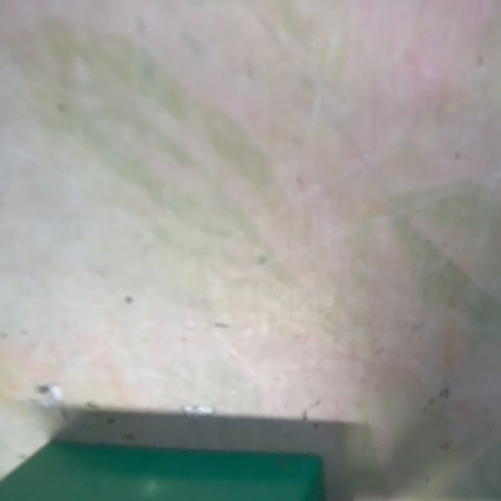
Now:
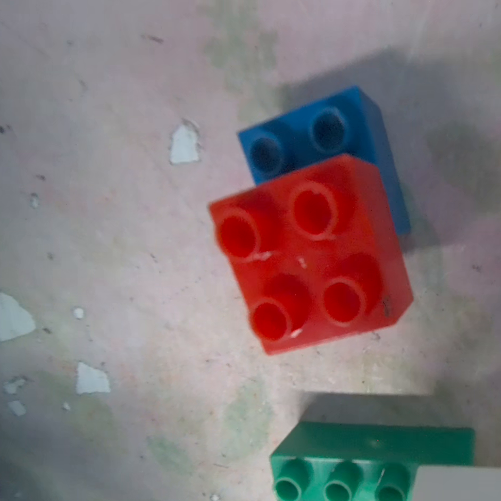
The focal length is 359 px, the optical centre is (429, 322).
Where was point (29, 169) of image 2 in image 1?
out of view
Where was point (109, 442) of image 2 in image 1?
out of view
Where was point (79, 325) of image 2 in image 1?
out of view
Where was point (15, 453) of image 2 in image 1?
out of view
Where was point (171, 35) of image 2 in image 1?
out of view
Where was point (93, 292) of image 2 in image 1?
out of view
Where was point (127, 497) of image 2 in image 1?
out of view
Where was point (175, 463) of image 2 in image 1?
out of view
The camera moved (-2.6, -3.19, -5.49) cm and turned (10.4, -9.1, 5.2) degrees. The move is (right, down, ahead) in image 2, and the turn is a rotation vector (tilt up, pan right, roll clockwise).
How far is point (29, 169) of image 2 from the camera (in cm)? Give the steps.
Match in image 1: out of view, so can't triangulate
Depth ≈ 11.9 cm
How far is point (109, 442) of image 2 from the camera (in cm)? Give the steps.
Match in image 1: out of view, so can't triangulate
Depth ≈ 14.8 cm
